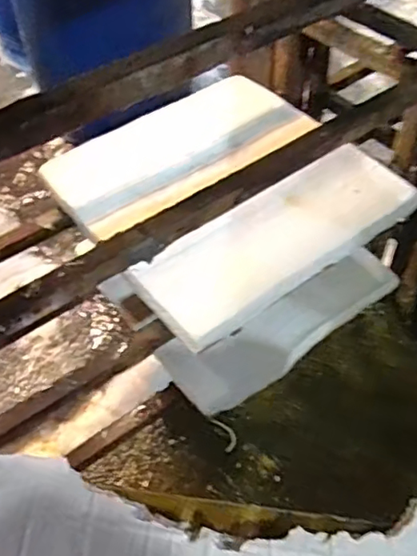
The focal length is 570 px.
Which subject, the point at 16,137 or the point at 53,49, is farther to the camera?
the point at 53,49

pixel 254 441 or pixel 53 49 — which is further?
pixel 53 49

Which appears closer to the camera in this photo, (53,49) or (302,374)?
(302,374)

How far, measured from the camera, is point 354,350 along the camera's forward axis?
1.472 m

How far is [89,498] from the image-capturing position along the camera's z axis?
1.660ft

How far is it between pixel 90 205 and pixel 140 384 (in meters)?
0.577

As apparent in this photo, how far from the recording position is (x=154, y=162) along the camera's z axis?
1124 mm

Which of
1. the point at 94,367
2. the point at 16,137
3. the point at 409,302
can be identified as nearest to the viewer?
the point at 16,137

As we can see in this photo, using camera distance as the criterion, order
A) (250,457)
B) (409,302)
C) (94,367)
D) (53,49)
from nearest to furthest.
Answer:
(94,367), (250,457), (409,302), (53,49)

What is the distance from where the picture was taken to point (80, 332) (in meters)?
1.504

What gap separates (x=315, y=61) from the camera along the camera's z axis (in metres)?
1.311

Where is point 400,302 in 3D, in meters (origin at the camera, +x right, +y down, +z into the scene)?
(0.517, 0.064, 1.555)

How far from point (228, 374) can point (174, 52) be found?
2.166ft

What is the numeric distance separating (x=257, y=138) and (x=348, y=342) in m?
0.651

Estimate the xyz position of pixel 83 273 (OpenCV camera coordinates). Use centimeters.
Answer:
(-15.9, -0.6, 72.4)

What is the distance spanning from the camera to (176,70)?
1.979 ft

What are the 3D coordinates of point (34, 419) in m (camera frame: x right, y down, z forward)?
(-0.263, 0.213, 0.862)

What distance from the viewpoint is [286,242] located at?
3.275 feet

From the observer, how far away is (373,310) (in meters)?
1.595

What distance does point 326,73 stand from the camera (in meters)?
1.333

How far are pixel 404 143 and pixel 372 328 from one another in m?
0.615

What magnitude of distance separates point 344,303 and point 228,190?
462 mm

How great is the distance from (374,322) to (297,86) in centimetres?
65.9
